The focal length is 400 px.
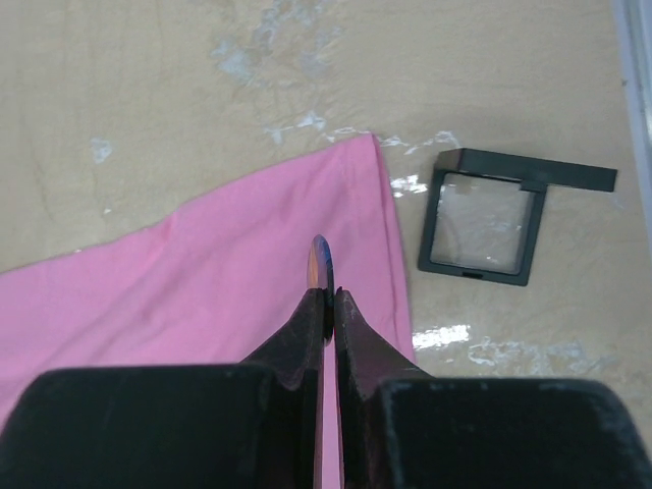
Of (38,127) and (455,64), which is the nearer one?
(455,64)

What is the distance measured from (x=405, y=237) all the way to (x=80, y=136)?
231 mm

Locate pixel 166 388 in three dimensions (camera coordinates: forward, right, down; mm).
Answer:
(33, -14, 11)

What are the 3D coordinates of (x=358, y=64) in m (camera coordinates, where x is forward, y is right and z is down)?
(0.251, 0.015, -0.117)

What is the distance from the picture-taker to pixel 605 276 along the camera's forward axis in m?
0.254

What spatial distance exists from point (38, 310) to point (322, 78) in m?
0.259

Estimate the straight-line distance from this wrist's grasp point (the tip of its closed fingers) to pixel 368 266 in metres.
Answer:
0.119

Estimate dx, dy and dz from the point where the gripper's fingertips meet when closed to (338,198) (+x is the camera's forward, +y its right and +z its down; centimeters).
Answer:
(11.2, 0.4, -5.2)

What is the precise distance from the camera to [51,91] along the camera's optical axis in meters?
0.269

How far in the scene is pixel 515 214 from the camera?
9.95 inches

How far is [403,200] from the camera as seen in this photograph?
25.9cm

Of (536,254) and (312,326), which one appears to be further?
(536,254)

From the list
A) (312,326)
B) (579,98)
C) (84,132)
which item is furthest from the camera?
(84,132)

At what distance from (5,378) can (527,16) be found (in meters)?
0.431

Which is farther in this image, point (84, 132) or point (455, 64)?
point (84, 132)

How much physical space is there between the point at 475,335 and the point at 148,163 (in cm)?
24.8

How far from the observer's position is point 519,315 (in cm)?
26.2

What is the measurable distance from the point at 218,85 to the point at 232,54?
0.021 meters

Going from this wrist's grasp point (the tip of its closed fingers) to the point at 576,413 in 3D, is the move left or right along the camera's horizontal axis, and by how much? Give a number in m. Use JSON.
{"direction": "right", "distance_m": 0.021}

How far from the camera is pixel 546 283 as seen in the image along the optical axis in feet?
0.845

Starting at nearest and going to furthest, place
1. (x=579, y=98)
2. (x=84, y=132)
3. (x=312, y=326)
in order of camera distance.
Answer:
(x=312, y=326) → (x=579, y=98) → (x=84, y=132)

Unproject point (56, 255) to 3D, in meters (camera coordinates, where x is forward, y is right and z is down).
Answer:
(0.283, -0.198, 0.003)

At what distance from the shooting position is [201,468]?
29mm

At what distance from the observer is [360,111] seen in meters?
0.254

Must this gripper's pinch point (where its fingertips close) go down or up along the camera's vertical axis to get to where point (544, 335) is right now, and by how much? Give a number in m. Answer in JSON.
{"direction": "down", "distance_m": 0.038}

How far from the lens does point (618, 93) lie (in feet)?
0.789

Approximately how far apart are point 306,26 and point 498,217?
0.171 meters
